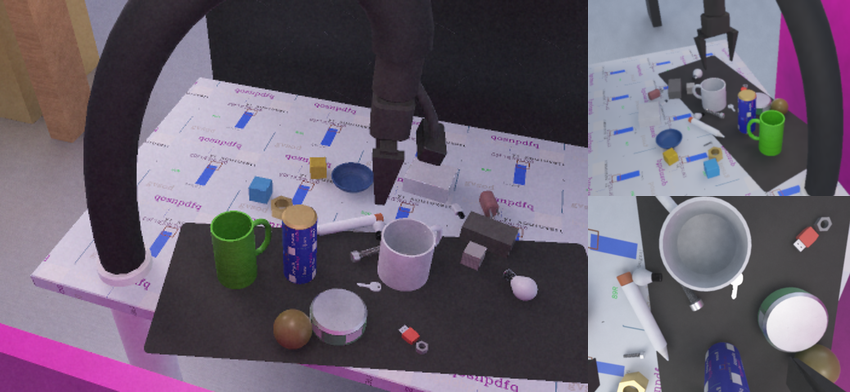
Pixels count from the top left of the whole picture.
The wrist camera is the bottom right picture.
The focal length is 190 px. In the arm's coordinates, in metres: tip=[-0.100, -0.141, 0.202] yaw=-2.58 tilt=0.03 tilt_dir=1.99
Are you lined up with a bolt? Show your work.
Bolt: pixel (693, 299)
Going straight down, the gripper lands at: (704, 283)
Gap right in the image ≈ -0.013 m
Gap up in the image ≈ -0.018 m
Image right, in the arm's axes = (cos(yaw), sin(yaw)) = (cos(-2.58), sin(-2.58)) = (-0.846, -0.533)
Image up, in the arm's axes = (-sin(yaw), cos(yaw)) = (0.533, -0.846)
Move = gap right * image right + gap up * image up = -0.013 * (-0.846, -0.533) + (-0.018) * (0.533, -0.846) = (0.001, 0.022) m
Target = tip + move = (-0.100, -0.141) + (0.001, 0.022) = (-0.099, -0.119) m
Length of the move = sqrt(0.001^2 + 0.022^2) = 0.022 m
Lined up (within 0.02 m)? 0.022 >= 0.02, so no
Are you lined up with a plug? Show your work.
Plug: pixel (805, 238)
Going straight down, the gripper lands at: (704, 283)
Gap right in the image ≈ 0.129 m
Gap up in the image ≈ 0.060 m
Image right, in the arm's axes = (cos(yaw), sin(yaw)) = (cos(-2.58), sin(-2.58)) = (-0.846, -0.533)
Image up, in the arm's axes = (-sin(yaw), cos(yaw)) = (0.533, -0.846)
Move = gap right * image right + gap up * image up = 0.129 * (-0.846, -0.533) + 0.060 * (0.533, -0.846) = (-0.077, -0.120) m
Target = tip + move = (-0.100, -0.141) + (-0.077, -0.120) = (-0.177, -0.261) m
Length of the move = sqrt((-0.077)^2 + (-0.120)^2) = 0.143 m
Lined up (within 0.02 m)? 0.143 >= 0.02, so no
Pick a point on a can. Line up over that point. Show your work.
Can: pixel (725, 376)
Going straight down, the gripper lands at: (704, 283)
Gap right in the image ≈ 0.025 m
Gap up in the image ≈ -0.088 m
Image right, in the arm's axes = (cos(yaw), sin(yaw)) = (cos(-2.58), sin(-2.58)) = (-0.846, -0.533)
Image up, in the arm's axes = (-sin(yaw), cos(yaw)) = (0.533, -0.846)
Move = gap right * image right + gap up * image up = 0.025 * (-0.846, -0.533) + (-0.088) * (0.533, -0.846) = (-0.068, 0.061) m
Target = tip + move = (-0.100, -0.141) + (-0.068, 0.061) = (-0.168, -0.080) m
Length of the move = sqrt((-0.068)^2 + 0.061^2) = 0.091 m
Lined up before the move (within 0.02 m)? 0.091 >= 0.02, so no
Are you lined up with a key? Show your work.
Key: pixel (735, 285)
Going straight down, the gripper lands at: (704, 283)
Gap right in the image ≈ 0.043 m
Gap up in the image ≈ -0.001 m
Image right, in the arm's axes = (cos(yaw), sin(yaw)) = (cos(-2.58), sin(-2.58)) = (-0.846, -0.533)
Image up, in the arm's axes = (-sin(yaw), cos(yaw)) = (0.533, -0.846)
Move = gap right * image right + gap up * image up = 0.043 * (-0.846, -0.533) + (-0.001) * (0.533, -0.846) = (-0.037, -0.022) m
Target = tip + move = (-0.100, -0.141) + (-0.037, -0.022) = (-0.137, -0.163) m
Length of the move = sqrt((-0.037)^2 + (-0.022)^2) = 0.043 m
Lined up (within 0.02 m)? 0.043 >= 0.02, so no
